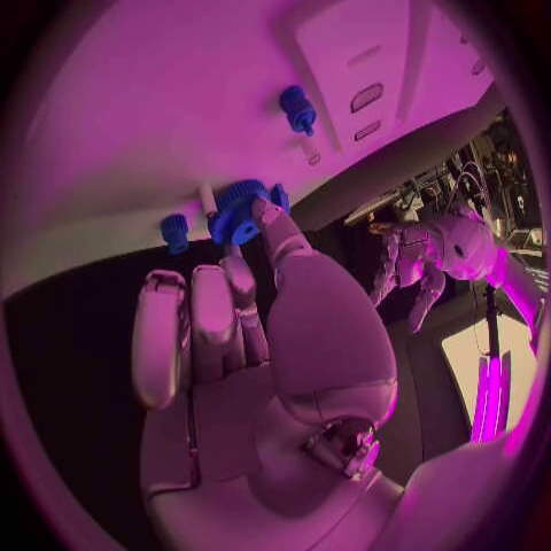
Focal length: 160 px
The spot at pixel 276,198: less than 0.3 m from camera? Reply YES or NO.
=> YES
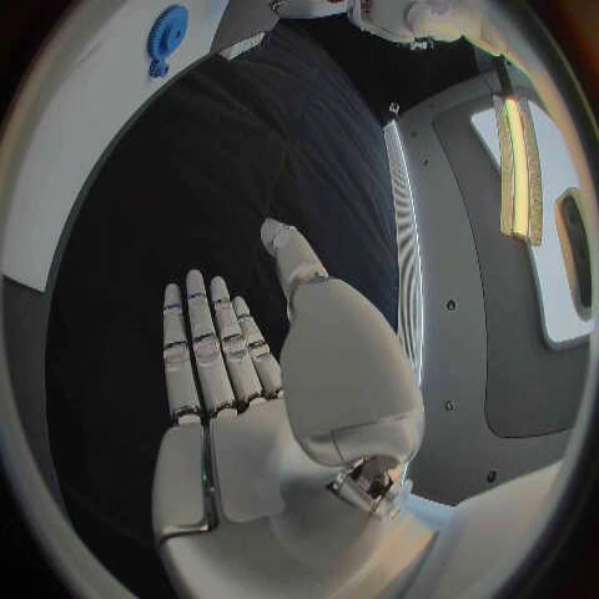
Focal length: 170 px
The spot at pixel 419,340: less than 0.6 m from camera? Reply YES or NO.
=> NO
